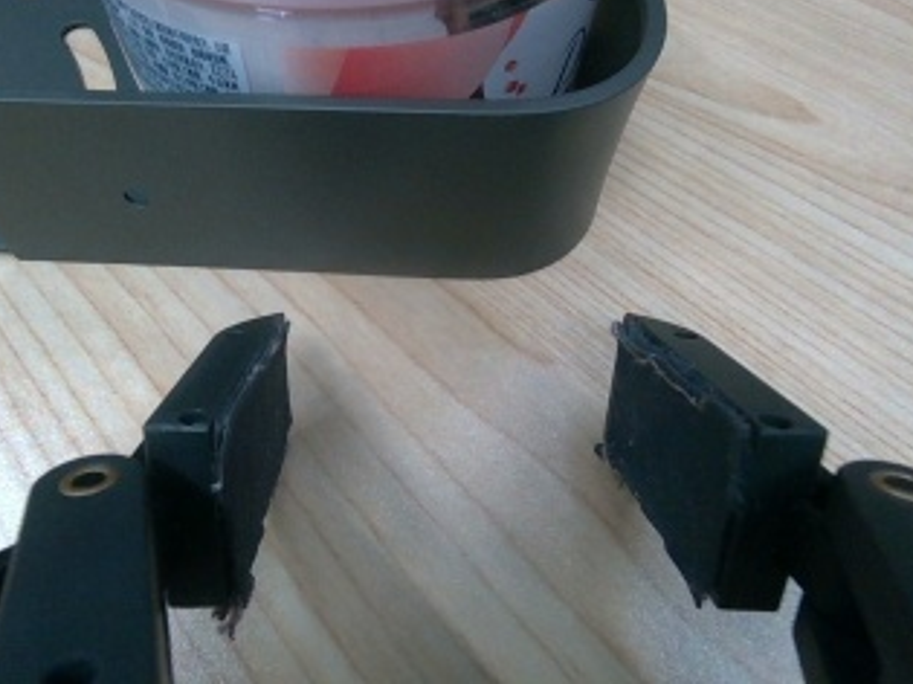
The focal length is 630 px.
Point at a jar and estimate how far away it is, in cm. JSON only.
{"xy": [355, 33], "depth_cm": 8.5}
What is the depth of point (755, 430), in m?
0.063
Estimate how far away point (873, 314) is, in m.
0.120
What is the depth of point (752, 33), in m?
0.162
